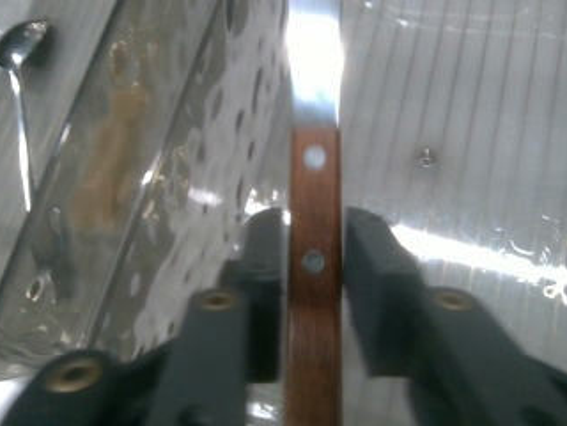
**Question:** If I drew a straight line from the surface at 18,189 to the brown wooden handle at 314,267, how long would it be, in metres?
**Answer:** 0.201 metres.

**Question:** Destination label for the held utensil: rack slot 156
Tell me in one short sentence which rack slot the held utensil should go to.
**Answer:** The held utensil should go to rack slot 156.

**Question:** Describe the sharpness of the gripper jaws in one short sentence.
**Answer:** The gripper jaws look blurry and out of focus.

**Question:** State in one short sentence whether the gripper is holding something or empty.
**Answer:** The gripper is holding a utensil between its jaws.

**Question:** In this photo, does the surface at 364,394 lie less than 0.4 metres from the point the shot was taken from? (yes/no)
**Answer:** Yes.

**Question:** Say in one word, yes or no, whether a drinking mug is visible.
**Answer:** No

